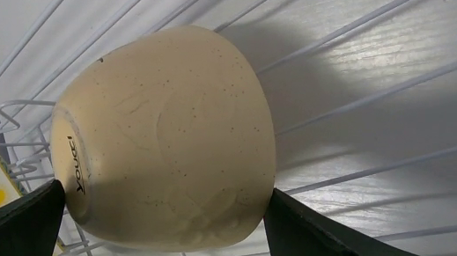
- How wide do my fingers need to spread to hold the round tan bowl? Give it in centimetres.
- 8.5 centimetres
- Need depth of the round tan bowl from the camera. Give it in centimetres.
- 11.3 centimetres
